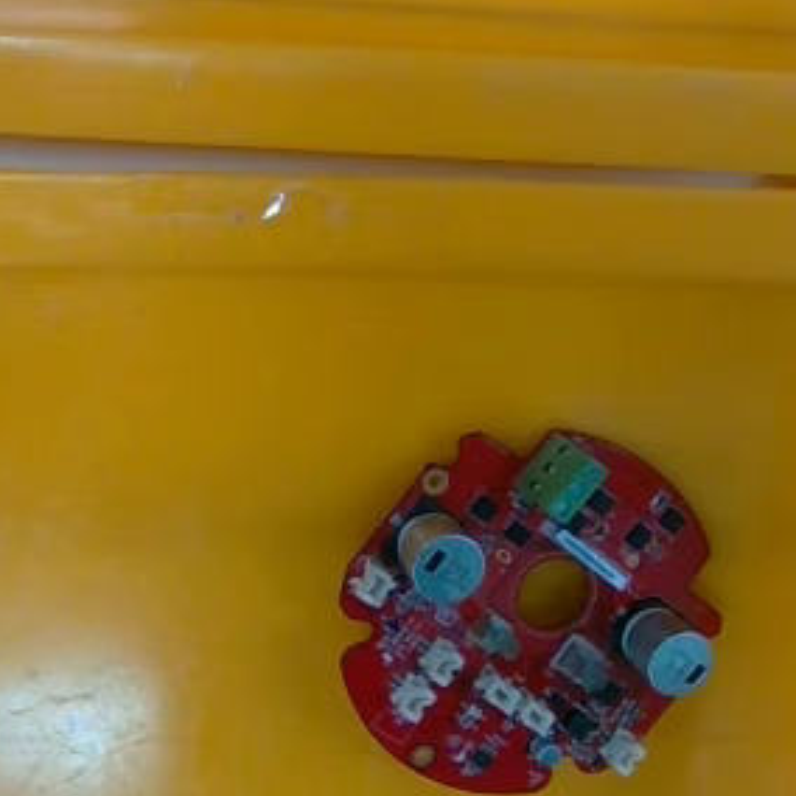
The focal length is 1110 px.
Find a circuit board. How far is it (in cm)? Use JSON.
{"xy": [449, 668], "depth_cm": 25.2}
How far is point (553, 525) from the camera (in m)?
0.251
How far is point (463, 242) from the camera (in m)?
0.167
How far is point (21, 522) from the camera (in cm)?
25.2
